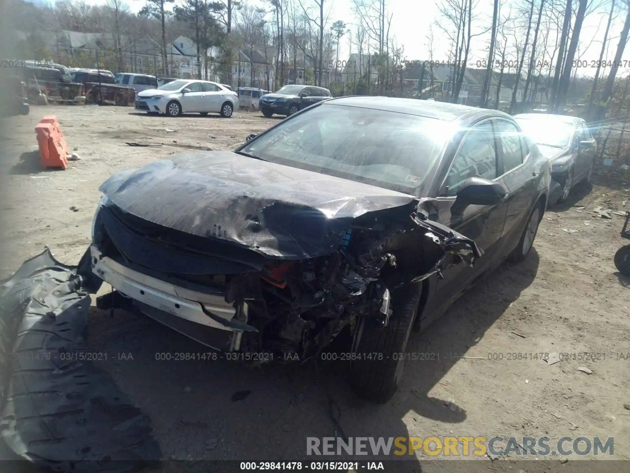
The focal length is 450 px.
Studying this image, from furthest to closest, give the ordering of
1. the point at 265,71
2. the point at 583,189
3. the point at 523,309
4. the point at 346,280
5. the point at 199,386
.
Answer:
the point at 265,71, the point at 583,189, the point at 523,309, the point at 199,386, the point at 346,280

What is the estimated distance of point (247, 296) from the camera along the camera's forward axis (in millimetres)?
2223

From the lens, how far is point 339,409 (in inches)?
110

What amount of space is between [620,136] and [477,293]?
11.8 metres

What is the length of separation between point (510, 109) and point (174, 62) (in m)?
25.0

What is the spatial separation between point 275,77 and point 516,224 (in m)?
34.1

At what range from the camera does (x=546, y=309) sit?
4508 mm

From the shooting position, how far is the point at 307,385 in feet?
9.71

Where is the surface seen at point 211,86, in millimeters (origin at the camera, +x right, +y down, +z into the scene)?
(-4763, -6855, 20547)

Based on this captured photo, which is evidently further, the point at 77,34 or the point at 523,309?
the point at 77,34

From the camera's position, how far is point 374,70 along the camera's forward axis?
2873cm

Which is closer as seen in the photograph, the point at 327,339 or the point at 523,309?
the point at 327,339

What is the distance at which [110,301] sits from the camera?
291 centimetres

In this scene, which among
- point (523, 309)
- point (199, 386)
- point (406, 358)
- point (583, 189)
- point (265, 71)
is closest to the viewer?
point (199, 386)

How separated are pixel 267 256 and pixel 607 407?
9.07 ft

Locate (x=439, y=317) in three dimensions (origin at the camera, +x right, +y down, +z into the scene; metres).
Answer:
(1.12, 0.73, 4.03)

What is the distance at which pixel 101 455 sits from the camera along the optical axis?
213 centimetres

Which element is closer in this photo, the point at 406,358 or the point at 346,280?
the point at 346,280

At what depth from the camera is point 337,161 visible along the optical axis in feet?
11.1

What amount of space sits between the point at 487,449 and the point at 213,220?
209cm

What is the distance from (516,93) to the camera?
26.4 meters

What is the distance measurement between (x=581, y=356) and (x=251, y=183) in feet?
10.3

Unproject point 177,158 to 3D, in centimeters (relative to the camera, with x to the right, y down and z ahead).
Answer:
(-102, -58, 333)
